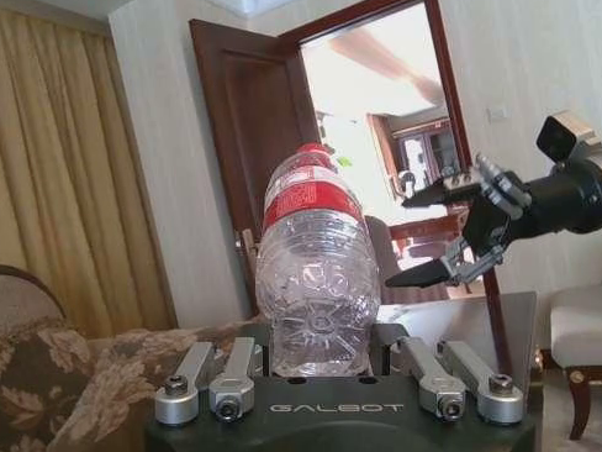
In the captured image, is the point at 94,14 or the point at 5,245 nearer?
the point at 5,245

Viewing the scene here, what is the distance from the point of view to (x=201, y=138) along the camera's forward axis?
2.342 metres

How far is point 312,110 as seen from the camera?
295.9 cm

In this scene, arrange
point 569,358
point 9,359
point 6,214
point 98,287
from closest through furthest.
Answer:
point 9,359 < point 569,358 < point 6,214 < point 98,287

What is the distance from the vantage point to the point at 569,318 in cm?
209.9

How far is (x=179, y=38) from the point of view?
2337 mm

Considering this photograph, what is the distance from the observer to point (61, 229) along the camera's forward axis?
2.529 meters

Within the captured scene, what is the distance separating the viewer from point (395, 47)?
8.829ft

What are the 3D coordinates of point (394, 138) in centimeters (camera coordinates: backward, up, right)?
(-277.6, 49.7, 53.1)

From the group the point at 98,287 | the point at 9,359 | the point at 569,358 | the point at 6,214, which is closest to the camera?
the point at 9,359

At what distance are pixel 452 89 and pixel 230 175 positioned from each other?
124.7cm

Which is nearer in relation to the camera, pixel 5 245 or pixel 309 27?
pixel 5 245

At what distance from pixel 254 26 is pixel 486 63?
54.60 inches

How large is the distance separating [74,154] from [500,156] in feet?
7.511

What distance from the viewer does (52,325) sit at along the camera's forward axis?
1.520m

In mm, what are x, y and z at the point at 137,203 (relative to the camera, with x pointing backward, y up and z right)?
(-3012, 142, -1016)

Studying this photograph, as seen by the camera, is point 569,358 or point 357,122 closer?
point 569,358

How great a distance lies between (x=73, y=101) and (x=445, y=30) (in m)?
2.090

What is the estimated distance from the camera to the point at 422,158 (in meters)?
2.717

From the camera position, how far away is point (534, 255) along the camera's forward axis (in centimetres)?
249.1

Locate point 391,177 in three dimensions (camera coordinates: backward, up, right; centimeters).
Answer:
(-282.5, 28.3, 52.5)

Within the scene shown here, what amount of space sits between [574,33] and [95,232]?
2653 mm

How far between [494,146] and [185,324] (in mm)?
1838
